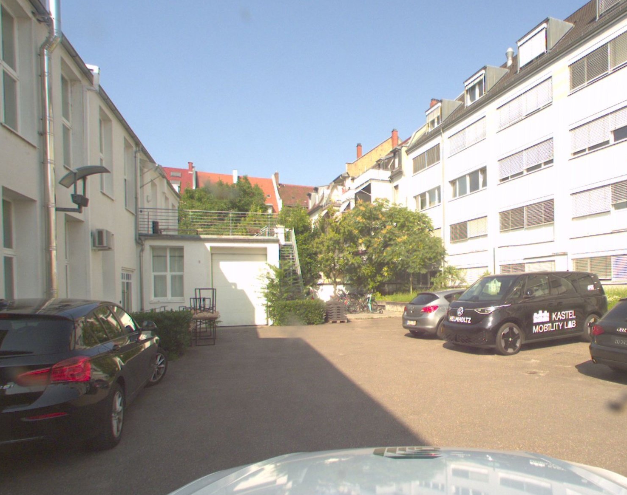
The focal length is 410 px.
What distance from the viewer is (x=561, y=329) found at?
8954 mm

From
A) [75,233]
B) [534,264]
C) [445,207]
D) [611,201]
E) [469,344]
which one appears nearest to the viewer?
[469,344]

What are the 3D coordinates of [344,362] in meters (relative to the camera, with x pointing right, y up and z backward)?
(0.67, -2.35, -8.45)

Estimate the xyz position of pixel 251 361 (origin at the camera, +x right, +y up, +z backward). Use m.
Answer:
(-1.22, -2.37, -8.91)

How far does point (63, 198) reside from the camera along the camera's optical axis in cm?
1218

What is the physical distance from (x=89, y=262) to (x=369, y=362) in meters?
9.11

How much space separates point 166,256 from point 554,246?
18.2 metres

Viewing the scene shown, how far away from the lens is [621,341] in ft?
17.7

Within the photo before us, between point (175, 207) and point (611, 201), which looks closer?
point (611, 201)

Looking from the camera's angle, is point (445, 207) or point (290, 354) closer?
point (290, 354)

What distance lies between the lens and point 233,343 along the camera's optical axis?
12.3 m

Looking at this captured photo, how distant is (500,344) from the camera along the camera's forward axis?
8342 millimetres

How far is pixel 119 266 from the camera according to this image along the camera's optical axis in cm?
1673

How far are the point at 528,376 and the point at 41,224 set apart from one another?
1090cm

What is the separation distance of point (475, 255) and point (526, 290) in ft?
56.0

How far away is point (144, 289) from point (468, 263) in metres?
18.2

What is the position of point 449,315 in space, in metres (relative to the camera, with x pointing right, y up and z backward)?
(3.32, -1.63, -9.50)

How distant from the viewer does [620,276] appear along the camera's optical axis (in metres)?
15.2

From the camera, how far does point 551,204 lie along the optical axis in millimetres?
22698

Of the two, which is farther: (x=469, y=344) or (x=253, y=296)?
(x=253, y=296)

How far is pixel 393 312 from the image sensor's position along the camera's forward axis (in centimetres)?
2283

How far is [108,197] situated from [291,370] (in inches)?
426

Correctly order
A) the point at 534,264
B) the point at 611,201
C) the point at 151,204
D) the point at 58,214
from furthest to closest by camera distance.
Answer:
the point at 151,204 > the point at 534,264 > the point at 611,201 > the point at 58,214
